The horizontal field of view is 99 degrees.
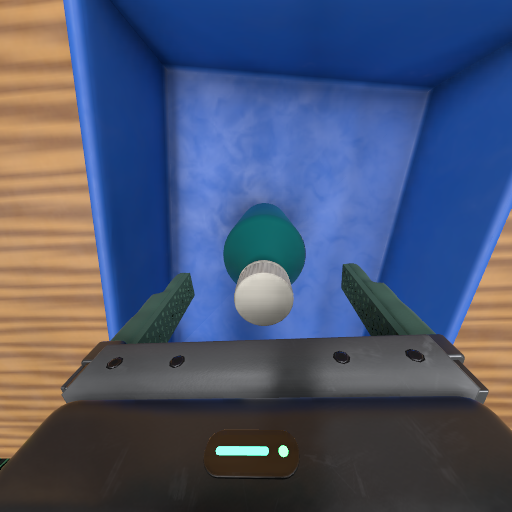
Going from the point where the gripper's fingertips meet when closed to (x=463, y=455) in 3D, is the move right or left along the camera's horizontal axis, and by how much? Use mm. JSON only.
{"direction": "right", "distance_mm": 32}

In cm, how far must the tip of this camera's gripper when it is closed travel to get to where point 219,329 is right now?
24.6

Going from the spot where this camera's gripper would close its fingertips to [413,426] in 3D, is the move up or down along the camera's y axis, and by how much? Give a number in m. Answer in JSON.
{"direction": "down", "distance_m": 0.018}

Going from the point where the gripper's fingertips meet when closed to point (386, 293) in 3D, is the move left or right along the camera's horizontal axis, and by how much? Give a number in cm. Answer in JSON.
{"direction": "right", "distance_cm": 6.2}

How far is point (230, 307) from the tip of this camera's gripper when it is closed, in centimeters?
21.3

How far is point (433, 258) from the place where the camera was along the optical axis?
9.24 inches

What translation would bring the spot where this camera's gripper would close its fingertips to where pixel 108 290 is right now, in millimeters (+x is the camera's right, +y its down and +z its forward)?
(-148, 15, 46)

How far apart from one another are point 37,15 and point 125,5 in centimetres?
19.7

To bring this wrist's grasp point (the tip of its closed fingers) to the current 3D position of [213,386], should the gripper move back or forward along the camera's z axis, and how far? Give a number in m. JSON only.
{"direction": "back", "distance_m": 0.103}

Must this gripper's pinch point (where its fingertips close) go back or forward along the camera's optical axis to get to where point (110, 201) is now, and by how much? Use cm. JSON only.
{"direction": "forward", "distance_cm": 3.2}

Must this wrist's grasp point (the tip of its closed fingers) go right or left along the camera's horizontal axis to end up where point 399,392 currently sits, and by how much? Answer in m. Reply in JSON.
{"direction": "right", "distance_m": 0.029}

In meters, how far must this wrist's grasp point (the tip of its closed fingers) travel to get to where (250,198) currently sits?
0.17

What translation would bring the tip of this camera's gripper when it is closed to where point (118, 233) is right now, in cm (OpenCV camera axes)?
(-13.9, -4.0, 4.7)

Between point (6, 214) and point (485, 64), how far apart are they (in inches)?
24.27

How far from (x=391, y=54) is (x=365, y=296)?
240mm

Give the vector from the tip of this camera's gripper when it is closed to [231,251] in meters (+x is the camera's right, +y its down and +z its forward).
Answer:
(-0.025, -0.021, -0.003)

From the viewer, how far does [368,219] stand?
0.31 meters

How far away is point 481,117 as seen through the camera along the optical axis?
19.6 cm

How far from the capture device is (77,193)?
0.32 meters

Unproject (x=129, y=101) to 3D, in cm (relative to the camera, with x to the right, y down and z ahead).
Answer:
(-12.0, -14.7, 20.8)
